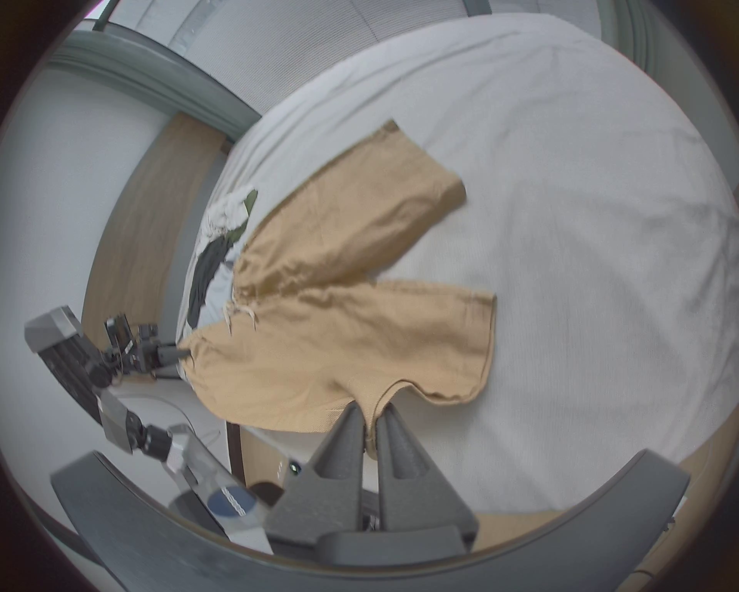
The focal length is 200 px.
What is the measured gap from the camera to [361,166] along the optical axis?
304mm

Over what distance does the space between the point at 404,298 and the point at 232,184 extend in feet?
3.014

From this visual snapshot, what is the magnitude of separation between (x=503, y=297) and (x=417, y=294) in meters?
0.088

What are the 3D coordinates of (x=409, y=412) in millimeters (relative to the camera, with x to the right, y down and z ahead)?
(44, 124, 195)

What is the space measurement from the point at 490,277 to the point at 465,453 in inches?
7.13

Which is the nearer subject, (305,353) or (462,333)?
(462,333)

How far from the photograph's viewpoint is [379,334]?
0.678 feet

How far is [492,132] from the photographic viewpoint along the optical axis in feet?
0.668

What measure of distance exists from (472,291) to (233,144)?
65.23 inches

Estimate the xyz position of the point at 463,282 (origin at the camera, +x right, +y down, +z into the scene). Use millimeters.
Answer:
(98, -15, 195)

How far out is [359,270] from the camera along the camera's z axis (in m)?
0.255

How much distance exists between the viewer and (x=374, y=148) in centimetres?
29.7

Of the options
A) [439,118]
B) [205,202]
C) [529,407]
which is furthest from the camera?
[205,202]

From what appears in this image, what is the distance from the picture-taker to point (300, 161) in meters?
0.422

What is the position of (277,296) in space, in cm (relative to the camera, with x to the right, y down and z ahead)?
(-15.4, 0.0, 31.7)

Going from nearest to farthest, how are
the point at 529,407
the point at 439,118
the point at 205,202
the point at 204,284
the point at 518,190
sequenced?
the point at 529,407, the point at 518,190, the point at 439,118, the point at 204,284, the point at 205,202

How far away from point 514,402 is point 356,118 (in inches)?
22.26

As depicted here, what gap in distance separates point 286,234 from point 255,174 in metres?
0.425

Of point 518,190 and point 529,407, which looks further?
point 518,190

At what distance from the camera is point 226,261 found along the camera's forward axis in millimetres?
457

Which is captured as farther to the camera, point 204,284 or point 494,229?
point 204,284

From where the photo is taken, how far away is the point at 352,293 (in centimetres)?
24.3

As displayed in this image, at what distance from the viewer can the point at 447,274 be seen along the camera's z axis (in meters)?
0.205
